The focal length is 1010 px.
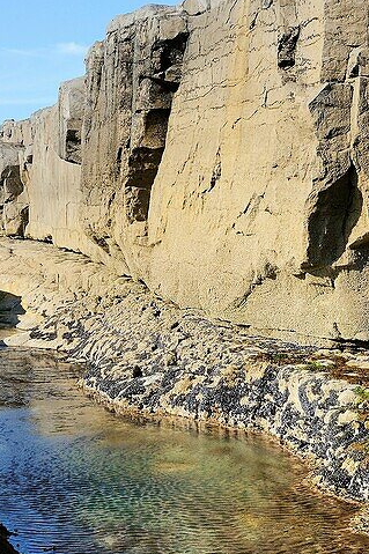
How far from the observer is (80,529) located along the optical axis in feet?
27.6

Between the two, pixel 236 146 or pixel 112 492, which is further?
pixel 236 146

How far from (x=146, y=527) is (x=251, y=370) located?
174 inches

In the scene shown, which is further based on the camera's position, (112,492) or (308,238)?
(308,238)

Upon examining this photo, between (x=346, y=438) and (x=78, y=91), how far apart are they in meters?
13.5

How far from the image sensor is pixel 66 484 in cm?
983

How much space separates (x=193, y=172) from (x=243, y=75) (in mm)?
2221

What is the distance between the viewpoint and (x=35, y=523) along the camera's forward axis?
8647 mm

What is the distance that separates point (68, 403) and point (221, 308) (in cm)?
256

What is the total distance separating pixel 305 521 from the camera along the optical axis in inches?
327

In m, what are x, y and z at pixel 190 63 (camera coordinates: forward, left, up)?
(16.31, -0.10, 3.38)

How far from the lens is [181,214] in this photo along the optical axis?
1643 centimetres

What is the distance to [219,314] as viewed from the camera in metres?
14.6

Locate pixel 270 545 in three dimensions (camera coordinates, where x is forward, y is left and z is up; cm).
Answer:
(773, -67, -210)

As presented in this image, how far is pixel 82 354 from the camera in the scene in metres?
18.4

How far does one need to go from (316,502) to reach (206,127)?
8.06 meters

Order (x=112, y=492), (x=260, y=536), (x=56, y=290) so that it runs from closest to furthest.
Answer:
1. (x=260, y=536)
2. (x=112, y=492)
3. (x=56, y=290)

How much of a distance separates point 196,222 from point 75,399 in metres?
3.36

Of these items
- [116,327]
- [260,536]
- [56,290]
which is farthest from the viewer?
[56,290]

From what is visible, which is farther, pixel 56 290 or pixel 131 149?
pixel 56 290

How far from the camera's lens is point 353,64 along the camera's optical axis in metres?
11.7

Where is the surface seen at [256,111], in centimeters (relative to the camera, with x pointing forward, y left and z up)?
(1377, -98, 223)

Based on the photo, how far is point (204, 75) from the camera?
51.4 feet
